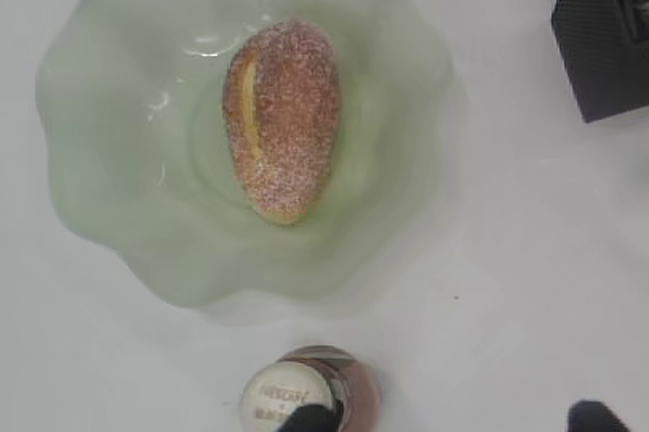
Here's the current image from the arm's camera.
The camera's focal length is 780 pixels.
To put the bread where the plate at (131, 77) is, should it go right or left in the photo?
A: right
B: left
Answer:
B
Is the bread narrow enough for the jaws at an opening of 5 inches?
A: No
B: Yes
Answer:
B
